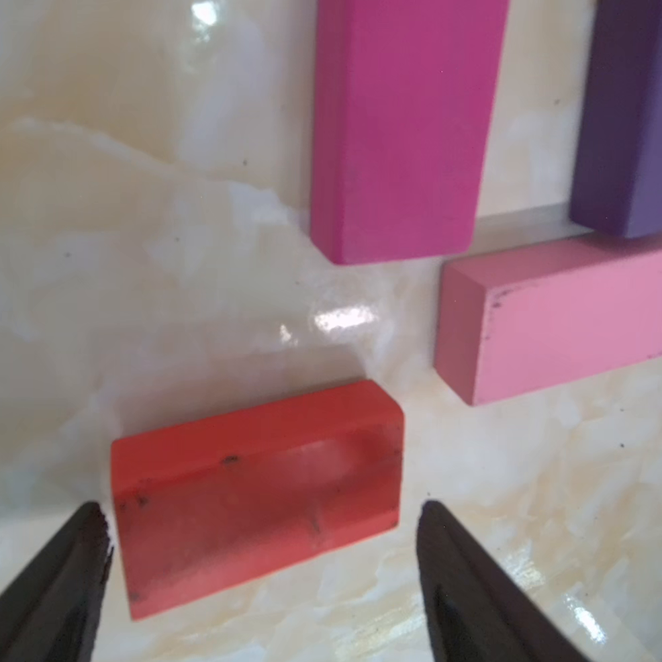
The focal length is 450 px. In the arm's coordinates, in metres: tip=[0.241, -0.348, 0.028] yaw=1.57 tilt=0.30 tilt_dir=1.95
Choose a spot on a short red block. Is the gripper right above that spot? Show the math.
Short red block: pixel (254, 496)
Where the gripper would land: (265, 529)
Offset right in the picture ≈ -0.003 m
Offset up in the picture ≈ 0.011 m
Picture right, in the arm's axes = (cos(yaw), sin(yaw)) = (cos(1.57), sin(1.57)) = (0.001, 1.000)
Picture up, in the arm's axes = (-sin(yaw), cos(yaw)) = (-1.000, 0.001)
Move = offset right × picture right + offset up × picture up = -0.003 × (0.001, 1.000) + 0.011 × (-1.000, 0.001) = (-0.011, -0.003) m
New position = tip + move = (0.241, -0.348) + (-0.011, -0.003) = (0.230, -0.351) m
Length of the move = √((-0.011)² + (-0.003)²) = 0.011 m
Lined up (within 0.02 m)? 0.011 < 0.02, so yes
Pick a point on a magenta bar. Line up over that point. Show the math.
Magenta bar: pixel (407, 69)
Where the gripper would land: (265, 529)
Offset right in the picture ≈ 0.023 m
Offset up in the picture ≈ 0.084 m
Picture right, in the arm's axes = (cos(yaw), sin(yaw)) = (cos(1.57), sin(1.57)) = (0.001, 1.000)
Picture up, in the arm's axes = (-sin(yaw), cos(yaw)) = (-1.000, 0.001)
Move = offset right × picture right + offset up × picture up = 0.023 × (0.001, 1.000) + 0.084 × (-1.000, 0.001) = (-0.084, 0.023) m
New position = tip + move = (0.241, -0.348) + (-0.084, 0.023) = (0.157, -0.325) m
Length of the move = √((-0.084)² + 0.023²) = 0.087 m
Already lined up (within 0.02 m)? 0.087 ≥ 0.02, so no
